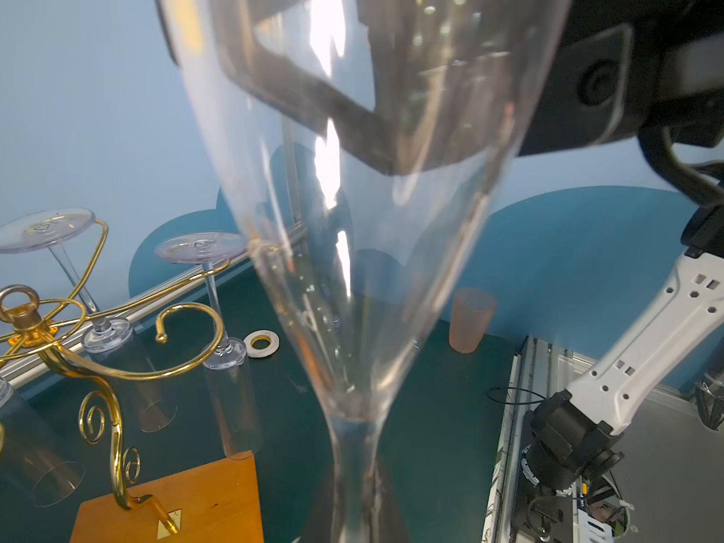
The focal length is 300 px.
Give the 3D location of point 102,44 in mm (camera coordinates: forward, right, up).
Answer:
(482, -397, 322)

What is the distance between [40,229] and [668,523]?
0.79m

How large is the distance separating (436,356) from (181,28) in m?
0.63

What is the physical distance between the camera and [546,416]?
38.3 centimetres

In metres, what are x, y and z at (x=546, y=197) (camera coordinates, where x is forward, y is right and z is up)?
(0.588, 0.336, 0.122)

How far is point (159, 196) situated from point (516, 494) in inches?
30.88

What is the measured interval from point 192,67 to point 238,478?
451mm

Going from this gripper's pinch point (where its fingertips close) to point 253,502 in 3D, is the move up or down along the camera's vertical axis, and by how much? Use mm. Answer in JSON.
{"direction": "down", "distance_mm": 216}

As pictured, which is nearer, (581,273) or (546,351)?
(581,273)

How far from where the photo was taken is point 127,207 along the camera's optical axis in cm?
55.6

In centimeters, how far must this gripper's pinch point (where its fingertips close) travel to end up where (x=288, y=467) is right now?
40.0

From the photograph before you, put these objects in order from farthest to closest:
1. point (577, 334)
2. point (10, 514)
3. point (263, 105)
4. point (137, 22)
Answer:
point (577, 334) > point (137, 22) > point (10, 514) > point (263, 105)

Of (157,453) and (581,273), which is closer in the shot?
(157,453)

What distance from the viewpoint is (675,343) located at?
0.33m

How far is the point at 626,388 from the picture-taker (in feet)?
1.12

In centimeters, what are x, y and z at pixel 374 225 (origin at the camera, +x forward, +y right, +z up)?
(7.3, 0.3, 1.0)

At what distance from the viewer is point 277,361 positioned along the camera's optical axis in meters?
0.58

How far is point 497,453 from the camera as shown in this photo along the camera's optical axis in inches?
18.27

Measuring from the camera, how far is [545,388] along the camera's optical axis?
22.69 inches

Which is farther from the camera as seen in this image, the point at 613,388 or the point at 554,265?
the point at 554,265

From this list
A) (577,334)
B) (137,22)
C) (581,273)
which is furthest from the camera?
(577,334)

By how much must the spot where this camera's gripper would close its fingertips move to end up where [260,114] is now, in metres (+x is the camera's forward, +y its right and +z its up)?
(-0.019, -0.017, 0.092)

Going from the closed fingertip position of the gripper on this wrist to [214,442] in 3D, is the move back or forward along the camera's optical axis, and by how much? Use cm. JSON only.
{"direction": "forward", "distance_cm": 34.8}

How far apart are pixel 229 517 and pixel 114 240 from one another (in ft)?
1.61

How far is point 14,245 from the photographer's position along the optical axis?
218 mm

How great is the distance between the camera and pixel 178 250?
9.45 inches

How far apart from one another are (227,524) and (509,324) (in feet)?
2.13
